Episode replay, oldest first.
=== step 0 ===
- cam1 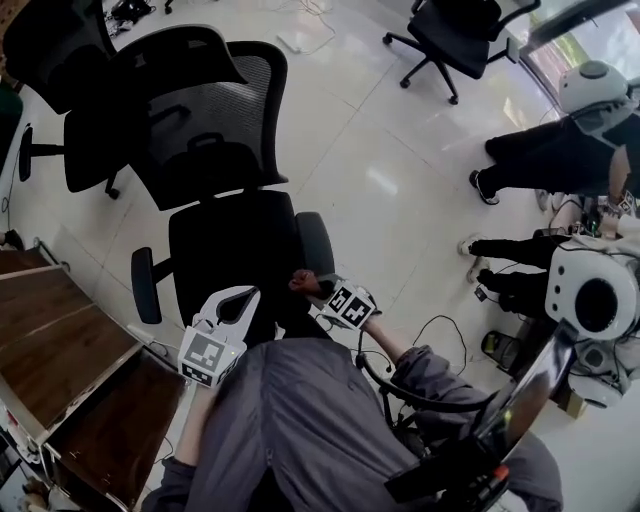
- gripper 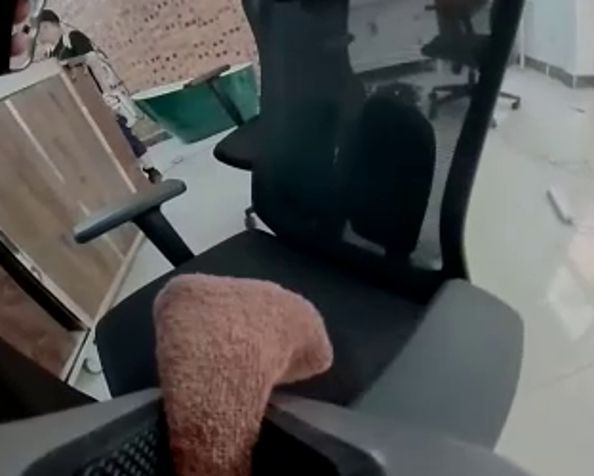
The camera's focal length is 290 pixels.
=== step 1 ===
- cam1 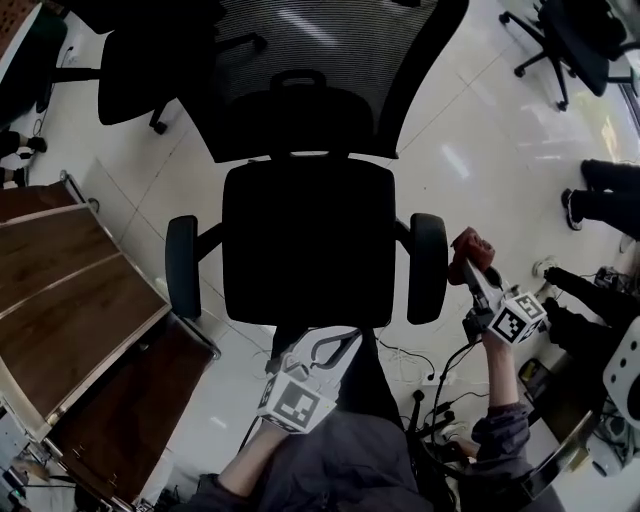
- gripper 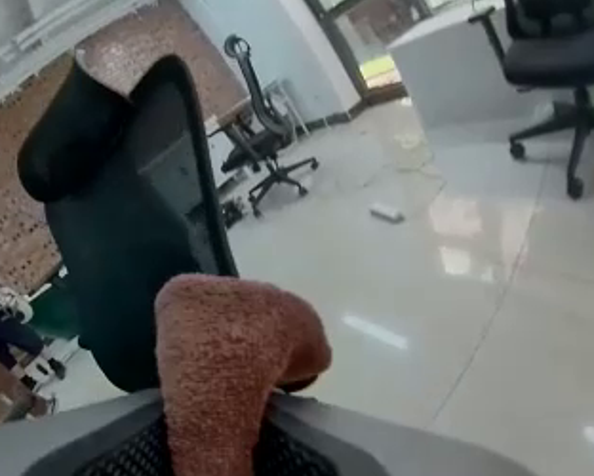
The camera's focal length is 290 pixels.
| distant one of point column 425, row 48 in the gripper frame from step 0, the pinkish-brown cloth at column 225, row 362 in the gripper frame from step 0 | Point column 425, row 48 in the gripper frame from step 0 |
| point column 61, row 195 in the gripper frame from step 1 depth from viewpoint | 47.6 cm |
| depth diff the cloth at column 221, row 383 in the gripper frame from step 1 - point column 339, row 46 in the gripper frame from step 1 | -256.8 cm |
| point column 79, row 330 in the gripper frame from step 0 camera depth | 81.6 cm |
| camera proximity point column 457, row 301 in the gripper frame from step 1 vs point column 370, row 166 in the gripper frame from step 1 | Point column 457, row 301 in the gripper frame from step 1 |
